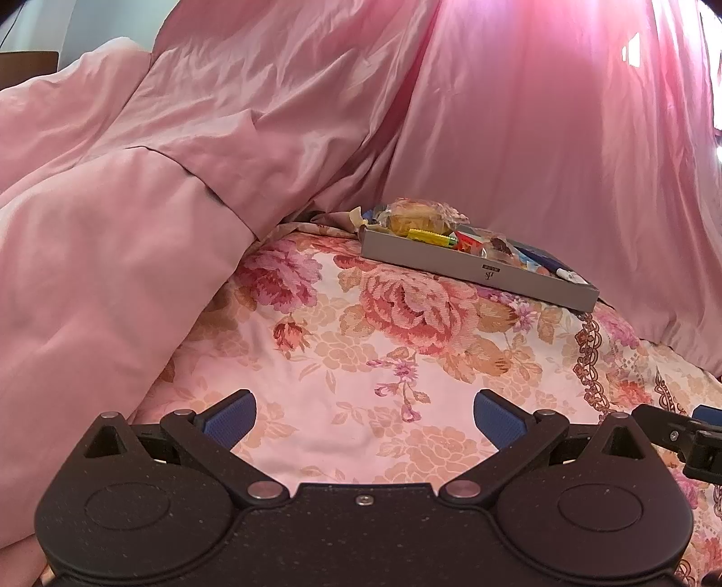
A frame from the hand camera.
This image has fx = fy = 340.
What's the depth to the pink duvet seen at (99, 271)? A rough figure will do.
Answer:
That's 0.18 meters.
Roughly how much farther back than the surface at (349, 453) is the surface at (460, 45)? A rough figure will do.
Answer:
Around 0.19 meters, I think.
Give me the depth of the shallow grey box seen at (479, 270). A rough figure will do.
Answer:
0.40 meters from the camera.
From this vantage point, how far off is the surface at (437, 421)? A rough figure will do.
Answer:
Its depth is about 0.30 meters.
